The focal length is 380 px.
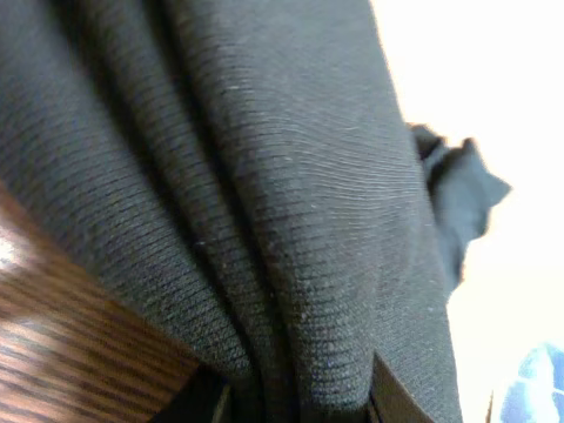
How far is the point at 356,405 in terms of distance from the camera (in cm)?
6.5

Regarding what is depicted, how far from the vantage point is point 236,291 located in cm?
6.8

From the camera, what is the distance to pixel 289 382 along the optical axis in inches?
2.62

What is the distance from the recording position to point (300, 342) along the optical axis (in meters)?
0.064

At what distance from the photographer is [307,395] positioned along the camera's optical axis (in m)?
0.064

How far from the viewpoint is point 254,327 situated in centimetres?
6.7

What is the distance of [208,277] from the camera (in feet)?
0.230

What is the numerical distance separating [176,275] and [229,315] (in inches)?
0.47

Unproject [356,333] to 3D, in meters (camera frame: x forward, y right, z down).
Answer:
(0.068, 0.013, 0.022)

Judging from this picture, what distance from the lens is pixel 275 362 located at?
0.217ft

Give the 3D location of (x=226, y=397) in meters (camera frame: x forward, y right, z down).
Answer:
(0.063, -0.009, 0.031)

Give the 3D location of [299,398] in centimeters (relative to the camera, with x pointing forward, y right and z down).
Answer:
(6.6, 0.3, 3.3)

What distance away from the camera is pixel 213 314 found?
0.068 metres
